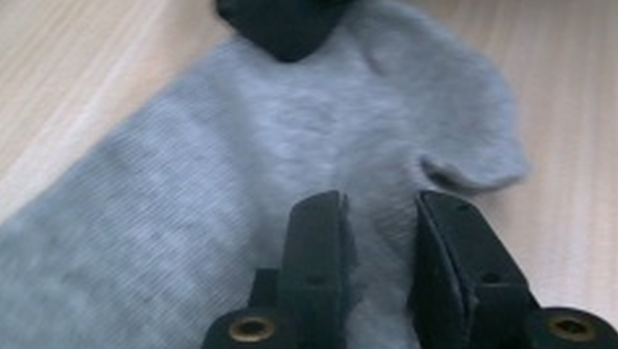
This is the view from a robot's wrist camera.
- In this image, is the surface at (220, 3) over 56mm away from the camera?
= Yes.
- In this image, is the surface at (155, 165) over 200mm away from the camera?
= No.
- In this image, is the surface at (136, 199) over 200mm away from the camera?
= No.
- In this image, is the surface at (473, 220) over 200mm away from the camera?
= No.
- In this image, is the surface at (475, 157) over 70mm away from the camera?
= Yes.
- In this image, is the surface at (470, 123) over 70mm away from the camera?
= Yes.
